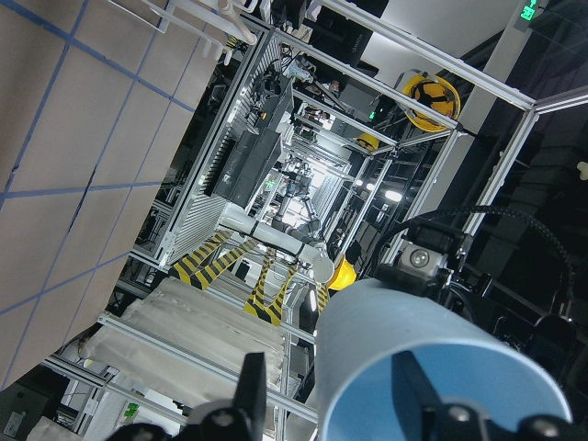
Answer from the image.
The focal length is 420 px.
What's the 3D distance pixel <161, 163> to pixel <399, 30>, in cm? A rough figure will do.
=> 79 cm
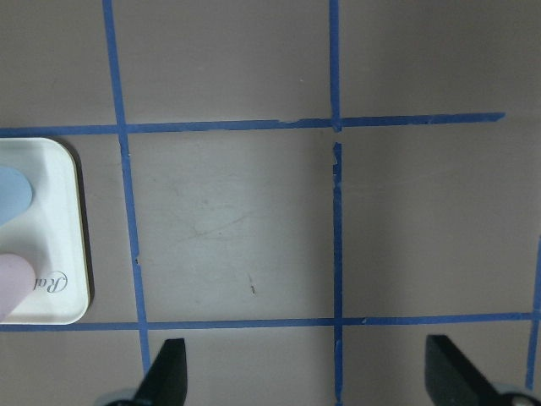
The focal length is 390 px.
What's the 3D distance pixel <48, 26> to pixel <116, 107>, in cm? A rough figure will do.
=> 11 cm
